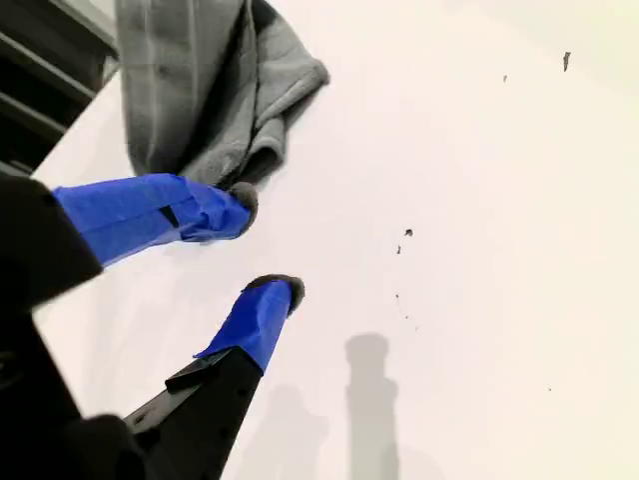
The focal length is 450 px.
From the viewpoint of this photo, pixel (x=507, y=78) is 19.5 centimetres away.
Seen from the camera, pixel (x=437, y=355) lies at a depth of 16.8 centimetres.
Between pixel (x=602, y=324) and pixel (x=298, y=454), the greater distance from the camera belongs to pixel (x=298, y=454).
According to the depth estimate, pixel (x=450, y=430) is 15.5 centimetres from the camera.
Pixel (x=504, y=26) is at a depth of 20.5 centimetres.
